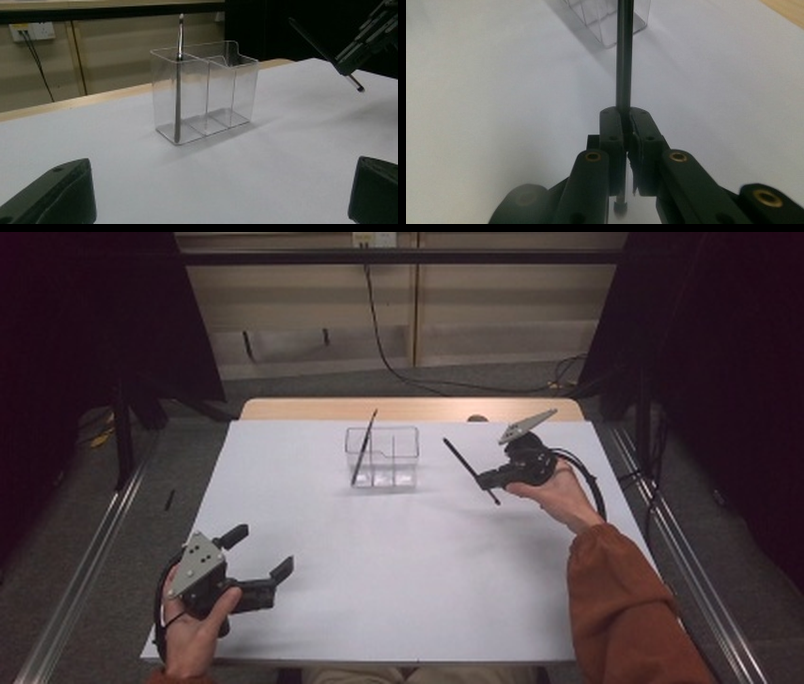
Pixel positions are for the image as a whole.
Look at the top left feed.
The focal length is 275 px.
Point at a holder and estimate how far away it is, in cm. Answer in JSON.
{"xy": [210, 94], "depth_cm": 31.9}
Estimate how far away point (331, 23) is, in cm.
114.4
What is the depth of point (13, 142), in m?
0.331
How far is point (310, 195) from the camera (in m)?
0.264
